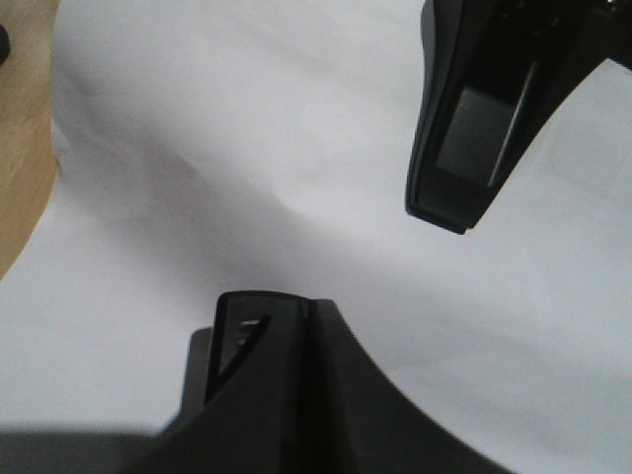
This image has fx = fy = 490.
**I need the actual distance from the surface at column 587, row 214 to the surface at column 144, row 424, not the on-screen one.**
approximately 217 mm

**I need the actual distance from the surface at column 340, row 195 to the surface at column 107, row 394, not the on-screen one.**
approximately 122 mm

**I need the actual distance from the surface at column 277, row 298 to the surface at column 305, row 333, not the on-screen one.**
approximately 13 mm

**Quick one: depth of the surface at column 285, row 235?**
approximately 206 mm

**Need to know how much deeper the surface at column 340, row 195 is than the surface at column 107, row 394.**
approximately 59 mm

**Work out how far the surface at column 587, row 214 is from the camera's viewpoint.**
approximately 239 mm

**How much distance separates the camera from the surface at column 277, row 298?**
approximately 113 mm

